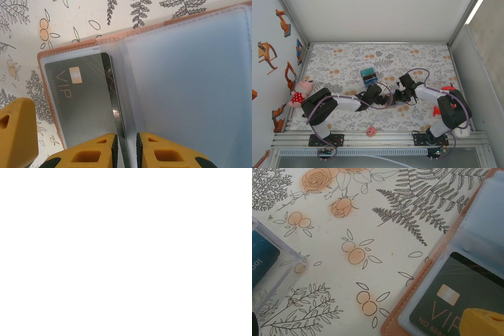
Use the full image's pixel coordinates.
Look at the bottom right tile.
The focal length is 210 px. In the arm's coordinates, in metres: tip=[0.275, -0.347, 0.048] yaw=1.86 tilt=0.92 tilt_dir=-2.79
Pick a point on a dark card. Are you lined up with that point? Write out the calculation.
Dark card: pixel (468, 298)
Spot straight below the gripper: (364, 328)
Offset right in the picture ≈ 0.062 m
Offset up in the picture ≈ 0.014 m
Picture right, in the arm's axes = (cos(yaw), sin(yaw)) = (cos(1.86), sin(1.86)) = (-0.285, 0.958)
Picture up, in the arm's axes = (-sin(yaw), cos(yaw)) = (-0.958, -0.285)
Move = offset right × picture right + offset up × picture up = 0.062 × (-0.285, 0.958) + 0.014 × (-0.958, -0.285) = (-0.031, 0.055) m
Target = tip + move = (0.275, -0.347) + (-0.031, 0.055) = (0.244, -0.292) m
Length of the move = √((-0.031)² + 0.055²) = 0.063 m
Lined up (within 0.02 m)? 0.063 ≥ 0.02, so no
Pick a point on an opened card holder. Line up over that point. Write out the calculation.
Opened card holder: pixel (492, 220)
Spot straight below the gripper: (364, 328)
Offset right in the picture ≈ 0.092 m
Offset up in the picture ≈ 0.066 m
Picture right, in the arm's axes = (cos(yaw), sin(yaw)) = (cos(1.86), sin(1.86)) = (-0.285, 0.958)
Picture up, in the arm's axes = (-sin(yaw), cos(yaw)) = (-0.958, -0.285)
Move = offset right × picture right + offset up × picture up = 0.092 × (-0.285, 0.958) + 0.066 × (-0.958, -0.285) = (-0.089, 0.069) m
Target = tip + move = (0.275, -0.347) + (-0.089, 0.069) = (0.186, -0.278) m
Length of the move = √((-0.089)² + 0.069²) = 0.113 m
Lined up to begin with (within 0.02 m)? 0.113 ≥ 0.02, so no
